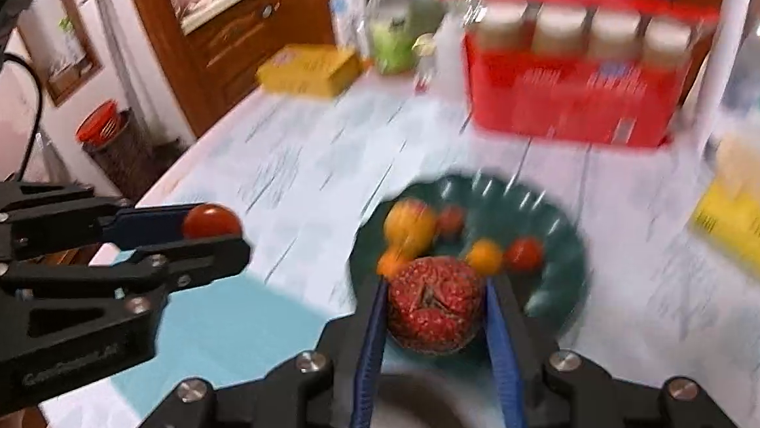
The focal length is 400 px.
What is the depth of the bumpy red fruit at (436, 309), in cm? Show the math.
True size: about 2.9 cm
Endpoints: (434, 256), (438, 354)
Size in the image = sqrt((438 - 434)^2 + (354 - 256)^2) = 98 px
Distance = focal length * true size / size in the image = 400 * 2.9 / 98 = 11.8 cm
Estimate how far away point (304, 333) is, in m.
0.37
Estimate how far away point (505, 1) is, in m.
0.43
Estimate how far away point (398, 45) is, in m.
0.65
